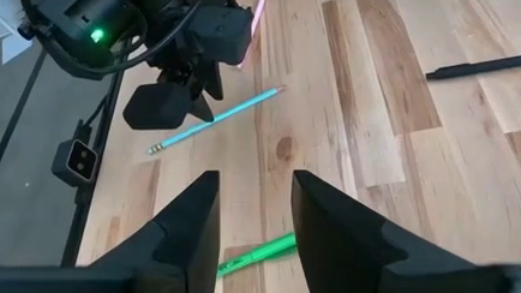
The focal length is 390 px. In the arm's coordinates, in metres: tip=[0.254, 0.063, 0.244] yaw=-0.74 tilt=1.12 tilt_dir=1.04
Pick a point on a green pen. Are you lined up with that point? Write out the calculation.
Green pen: pixel (273, 249)
Spot straight below the gripper: below the image
Error right in the image ~ -0.066 m
Error up in the image ~ 0.084 m
Image right, in the arm's axes = (cos(yaw), sin(yaw)) = (cos(-0.74), sin(-0.74)) = (0.738, -0.674)
Image up, in the arm's axes = (-sin(yaw), cos(yaw)) = (0.674, 0.738)
Move = error right * image right + error up * image up = -0.066 * (0.738, -0.674) + 0.084 * (0.674, 0.738) = (0.008, 0.106) m
Goal = tip + move = (0.254, 0.063) + (0.008, 0.106) = (0.262, 0.169) m
Distance to move = sqrt(0.008**2 + 0.106**2) = 0.106 m
Lined up (within 0.02 m)? 0.106 >= 0.02, so no
